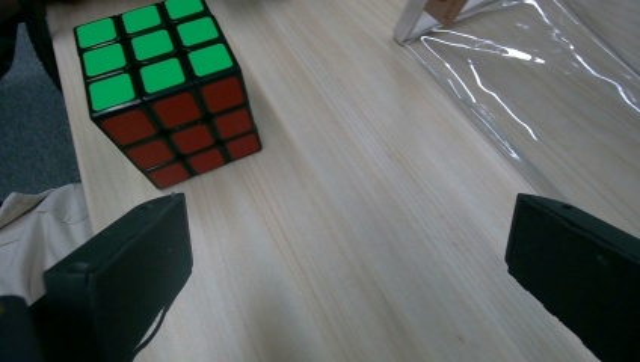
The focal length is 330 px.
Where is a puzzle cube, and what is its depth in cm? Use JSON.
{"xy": [169, 109], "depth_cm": 12.5}
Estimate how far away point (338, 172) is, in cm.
16.7
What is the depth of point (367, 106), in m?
0.188
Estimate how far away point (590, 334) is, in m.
0.066
